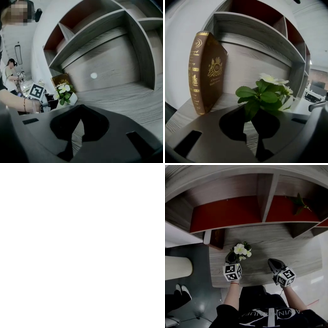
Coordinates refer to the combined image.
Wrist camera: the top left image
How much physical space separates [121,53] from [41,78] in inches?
61.74

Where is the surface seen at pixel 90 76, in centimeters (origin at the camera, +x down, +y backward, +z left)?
(-4.1, -35.1, -6.7)

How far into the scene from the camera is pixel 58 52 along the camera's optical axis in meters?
0.256

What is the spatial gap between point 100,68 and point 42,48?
1.914 feet

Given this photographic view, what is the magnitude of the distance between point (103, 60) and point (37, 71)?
171.8 cm

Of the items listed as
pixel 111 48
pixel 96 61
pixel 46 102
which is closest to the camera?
pixel 46 102

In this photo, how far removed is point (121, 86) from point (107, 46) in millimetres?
252

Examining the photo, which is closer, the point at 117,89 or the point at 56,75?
the point at 117,89

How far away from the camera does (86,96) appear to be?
32.5cm

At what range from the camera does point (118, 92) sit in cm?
21.0

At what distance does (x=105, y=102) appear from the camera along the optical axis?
193 mm

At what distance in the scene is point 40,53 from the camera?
717 millimetres

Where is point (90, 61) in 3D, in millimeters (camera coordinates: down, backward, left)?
(-138, -310, -62)

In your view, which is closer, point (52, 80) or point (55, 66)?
point (52, 80)

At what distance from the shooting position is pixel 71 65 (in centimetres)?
40.5

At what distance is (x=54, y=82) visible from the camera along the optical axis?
362mm

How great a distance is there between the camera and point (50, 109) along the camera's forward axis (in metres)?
0.194

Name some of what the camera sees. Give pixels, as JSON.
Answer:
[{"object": "white pot", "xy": [70, 99]}]
